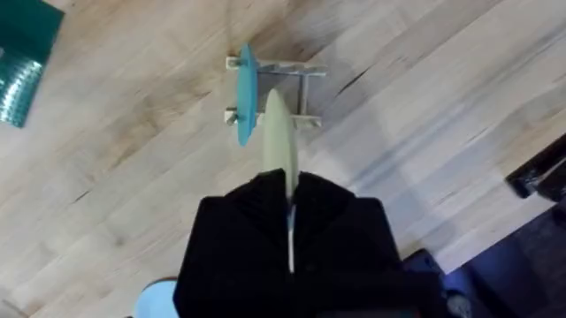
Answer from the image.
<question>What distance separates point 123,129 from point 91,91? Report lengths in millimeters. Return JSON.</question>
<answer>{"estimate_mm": 60}</answer>
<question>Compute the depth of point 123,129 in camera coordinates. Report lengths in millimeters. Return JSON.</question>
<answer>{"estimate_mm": 428}</answer>
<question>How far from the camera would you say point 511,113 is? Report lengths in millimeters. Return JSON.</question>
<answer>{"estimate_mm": 454}</answer>
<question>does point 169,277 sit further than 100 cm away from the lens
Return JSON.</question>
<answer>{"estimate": false}</answer>
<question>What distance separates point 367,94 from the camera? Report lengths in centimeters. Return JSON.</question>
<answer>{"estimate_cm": 43.5}</answer>
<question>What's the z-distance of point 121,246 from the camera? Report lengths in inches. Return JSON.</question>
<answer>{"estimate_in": 18.7}</answer>
